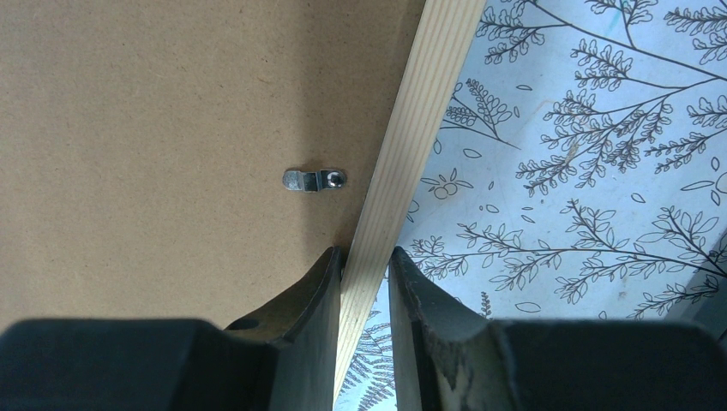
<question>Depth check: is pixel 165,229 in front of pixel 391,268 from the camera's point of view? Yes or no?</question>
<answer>No</answer>
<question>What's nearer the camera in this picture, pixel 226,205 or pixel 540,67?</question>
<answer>It's pixel 540,67.</answer>
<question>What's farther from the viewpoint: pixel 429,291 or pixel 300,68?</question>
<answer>That's pixel 300,68.</answer>
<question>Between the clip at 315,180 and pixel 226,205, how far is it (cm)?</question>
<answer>4.0 centimeters</answer>
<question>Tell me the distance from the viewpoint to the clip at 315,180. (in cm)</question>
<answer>Somewhere near 13.8 centimeters.</answer>
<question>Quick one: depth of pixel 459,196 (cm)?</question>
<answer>Around 14.2 centimeters.</answer>
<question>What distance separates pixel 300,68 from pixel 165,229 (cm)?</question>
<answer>My estimate is 9.2 centimeters.</answer>
